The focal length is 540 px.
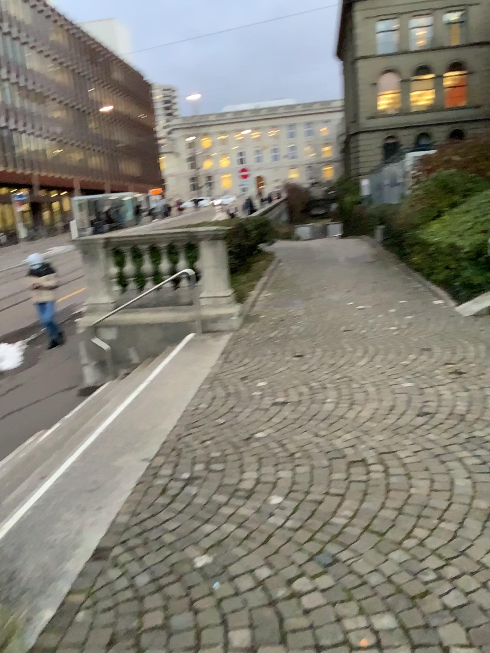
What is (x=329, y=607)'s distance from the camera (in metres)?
2.13

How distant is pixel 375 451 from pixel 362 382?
1.40m

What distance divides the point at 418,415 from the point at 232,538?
189 cm

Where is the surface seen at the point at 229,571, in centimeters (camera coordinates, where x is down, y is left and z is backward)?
(114, 6, -243)

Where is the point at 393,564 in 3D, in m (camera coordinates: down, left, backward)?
(1.06, -0.65, -2.34)

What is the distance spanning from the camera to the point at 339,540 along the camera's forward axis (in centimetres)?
255

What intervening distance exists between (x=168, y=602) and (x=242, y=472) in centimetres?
115

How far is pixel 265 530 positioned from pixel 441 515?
87cm

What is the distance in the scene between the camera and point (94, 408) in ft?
16.0

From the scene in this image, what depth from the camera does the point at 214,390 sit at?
15.9 feet

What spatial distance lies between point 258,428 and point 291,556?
1527 millimetres

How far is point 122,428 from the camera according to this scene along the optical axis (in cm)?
424

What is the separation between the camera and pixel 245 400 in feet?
15.0

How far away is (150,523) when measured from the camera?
2.89 m

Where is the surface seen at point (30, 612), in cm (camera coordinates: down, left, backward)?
(121, 88, -222)

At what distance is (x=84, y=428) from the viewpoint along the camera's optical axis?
14.4 feet

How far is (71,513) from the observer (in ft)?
10.1
